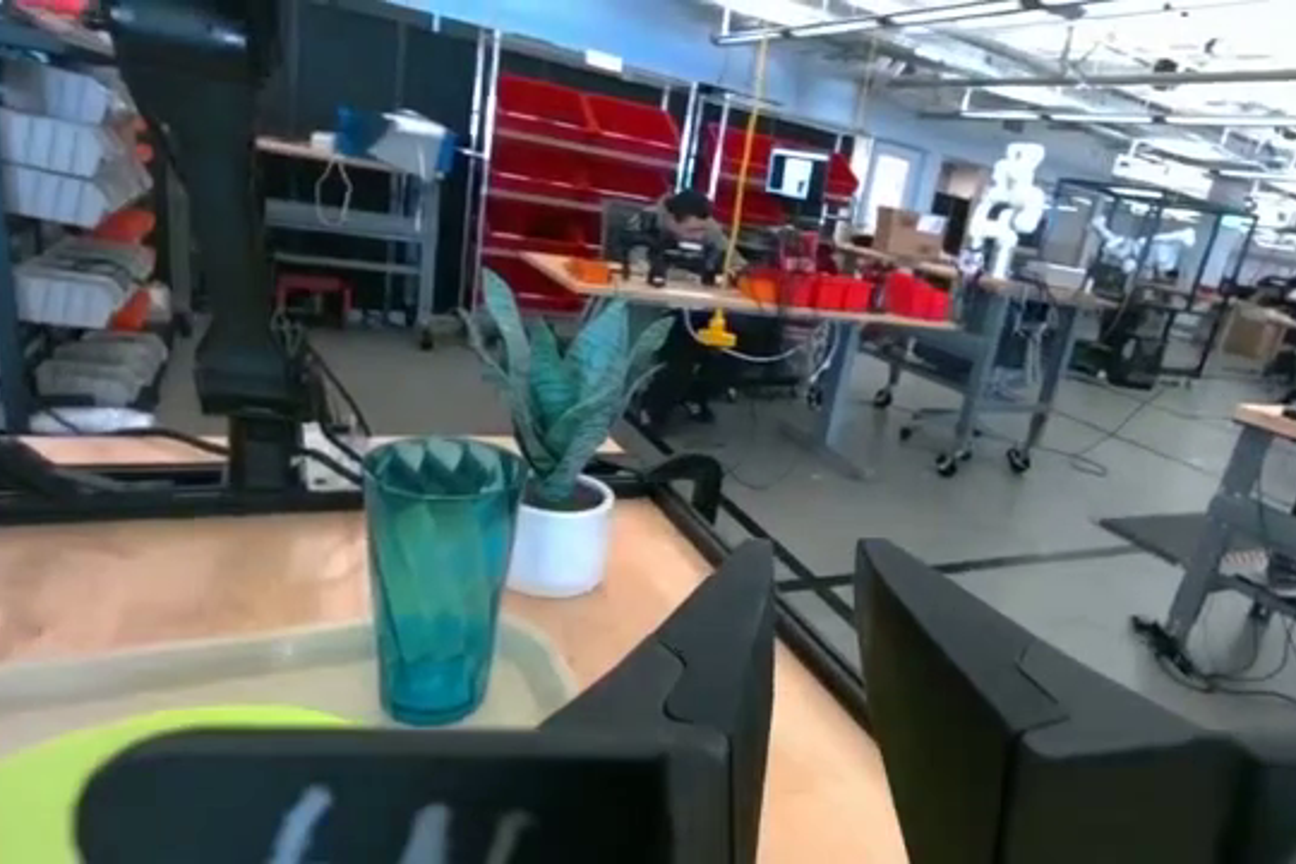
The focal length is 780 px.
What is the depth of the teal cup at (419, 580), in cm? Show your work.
Actual span: about 6.8 cm
Opposite edges: (373, 580), (502, 580)
Apparent span = 502 - 373 = 129 px
Distance from the camera = focal length * actual span / apparent span = 780 * 6.8 / 129 = 41.1 cm
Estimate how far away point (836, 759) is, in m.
0.479
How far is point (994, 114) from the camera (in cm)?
512.6
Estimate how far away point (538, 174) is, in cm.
408.7
